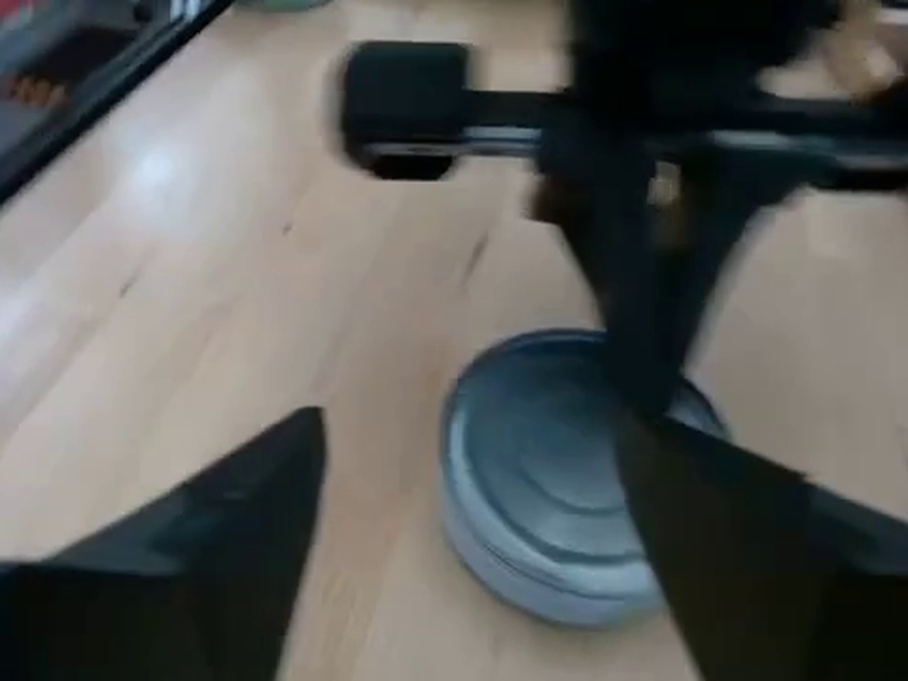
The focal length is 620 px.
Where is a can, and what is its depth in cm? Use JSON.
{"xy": [536, 511], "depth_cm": 16.9}
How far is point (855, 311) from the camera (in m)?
0.26
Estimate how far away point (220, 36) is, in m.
0.43
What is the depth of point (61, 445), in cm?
21.8
